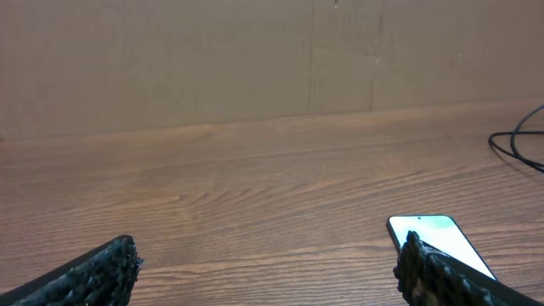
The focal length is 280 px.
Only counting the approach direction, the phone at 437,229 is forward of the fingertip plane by 17 centimetres.
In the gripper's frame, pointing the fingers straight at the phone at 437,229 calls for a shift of 19 centimetres right and 14 centimetres down.
